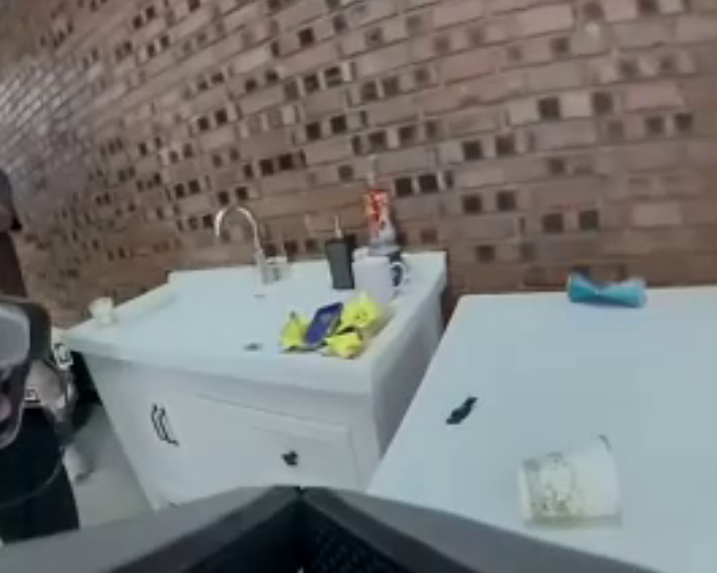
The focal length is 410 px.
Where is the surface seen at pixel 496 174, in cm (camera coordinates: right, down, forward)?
(31.2, -24.9, 89.5)

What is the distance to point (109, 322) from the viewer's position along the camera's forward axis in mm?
1072

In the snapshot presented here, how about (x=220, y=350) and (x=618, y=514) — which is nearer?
(x=618, y=514)

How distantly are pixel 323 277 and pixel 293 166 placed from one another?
1.045 feet

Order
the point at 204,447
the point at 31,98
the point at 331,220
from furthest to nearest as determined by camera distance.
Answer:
the point at 31,98, the point at 331,220, the point at 204,447

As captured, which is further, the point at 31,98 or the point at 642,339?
the point at 31,98

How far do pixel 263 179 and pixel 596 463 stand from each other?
105.7cm

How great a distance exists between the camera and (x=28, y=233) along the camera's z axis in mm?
1926

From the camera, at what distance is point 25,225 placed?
191.3cm

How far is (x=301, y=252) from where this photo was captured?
1.18 meters

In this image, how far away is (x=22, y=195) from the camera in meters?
1.82

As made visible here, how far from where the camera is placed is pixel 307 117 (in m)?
1.03

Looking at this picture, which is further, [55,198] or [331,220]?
[55,198]

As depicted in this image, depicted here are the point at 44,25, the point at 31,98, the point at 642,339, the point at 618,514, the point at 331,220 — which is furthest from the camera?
the point at 31,98

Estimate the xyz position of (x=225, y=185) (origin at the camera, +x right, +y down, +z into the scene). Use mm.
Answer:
(-409, -319, 1212)

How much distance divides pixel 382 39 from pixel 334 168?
34.3 centimetres

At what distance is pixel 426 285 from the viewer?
0.91 m

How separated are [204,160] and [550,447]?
1199 millimetres

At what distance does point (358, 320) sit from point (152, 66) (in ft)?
3.70

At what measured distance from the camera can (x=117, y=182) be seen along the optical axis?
1.43m

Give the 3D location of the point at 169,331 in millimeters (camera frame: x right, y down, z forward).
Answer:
(-472, 114, 955)

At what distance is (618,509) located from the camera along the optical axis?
341 millimetres

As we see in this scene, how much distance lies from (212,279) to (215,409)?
0.58 m
